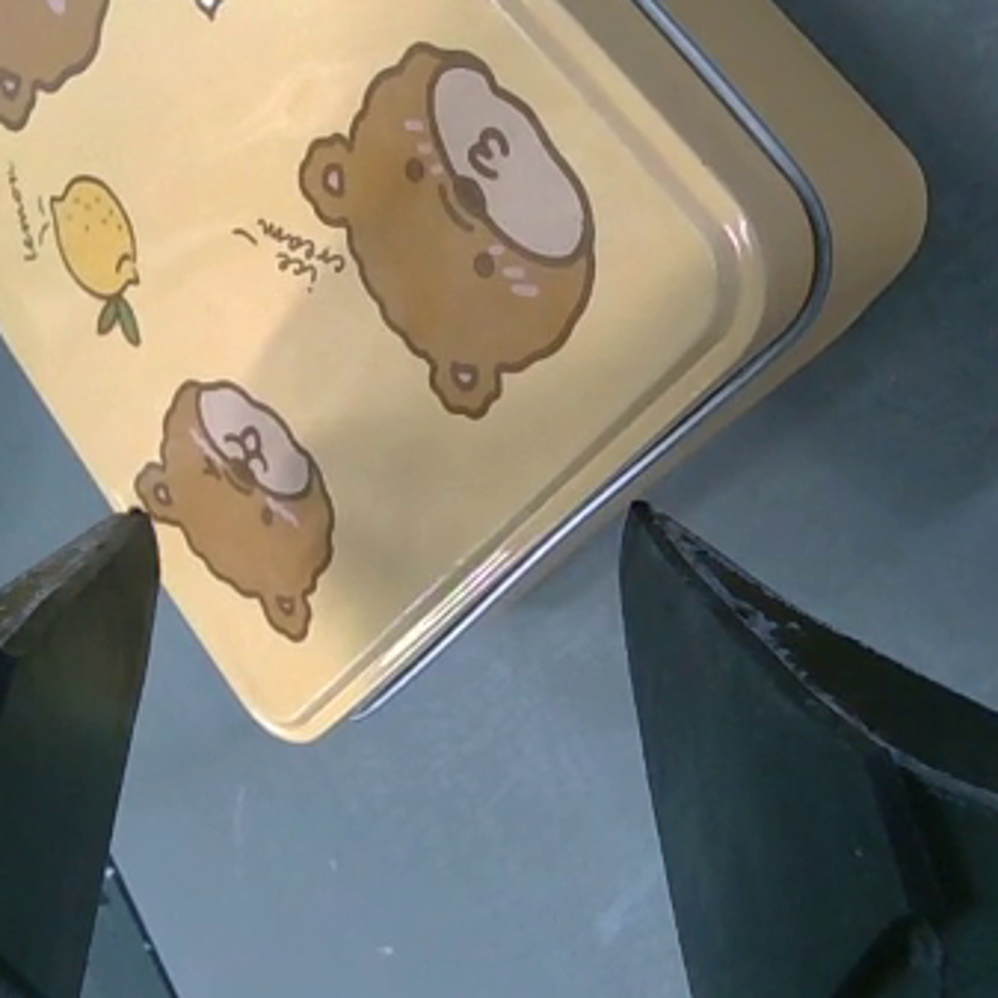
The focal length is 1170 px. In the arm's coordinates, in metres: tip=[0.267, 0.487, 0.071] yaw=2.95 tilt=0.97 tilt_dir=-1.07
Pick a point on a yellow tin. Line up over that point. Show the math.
Yellow tin: pixel (374, 167)
Where the gripper would land: (388, 534)
Error right in the image: about 0.002 m
Error up in the image: about 0.046 m
Image right, in the arm's axes = (cos(yaw), sin(yaw)) = (cos(2.95), sin(2.95)) = (-0.982, 0.190)
Image up, in the arm's axes = (-sin(yaw), cos(yaw)) = (-0.190, -0.982)
Move = error right * image right + error up * image up = 0.002 * (-0.982, 0.190) + 0.046 * (-0.190, -0.982) = (-0.011, -0.045) m
New position = tip + move = (0.267, 0.487) + (-0.011, -0.045) = (0.256, 0.442) m
Distance to move = sqrt((-0.011)^2 + (-0.045)^2) = 0.046 m
Lined up already (within 0.02 m)? 0.046 >= 0.02, so no
